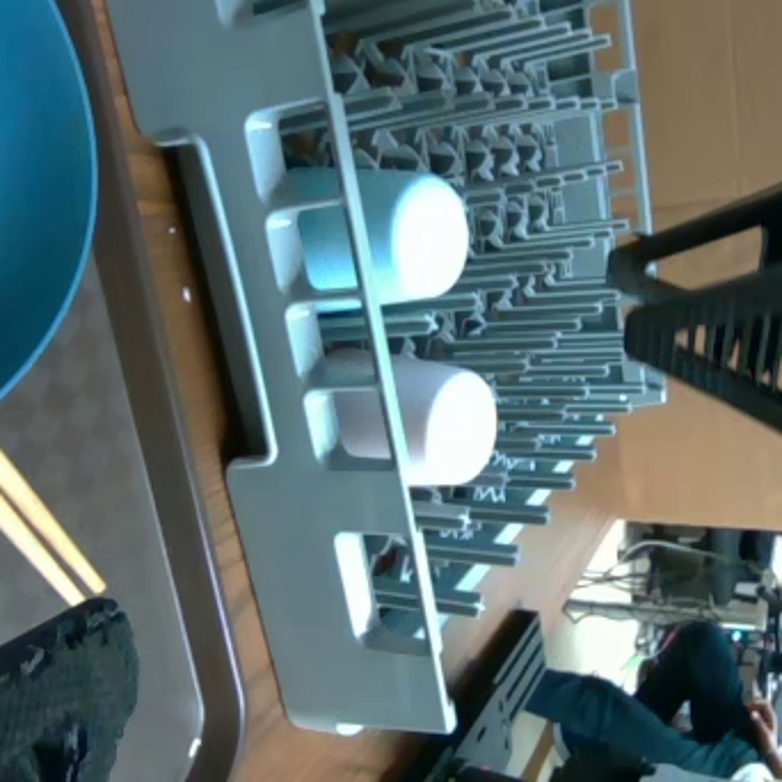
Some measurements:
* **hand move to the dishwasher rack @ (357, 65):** 0.070 m left, then 0.042 m up, then 0.402 m forward.
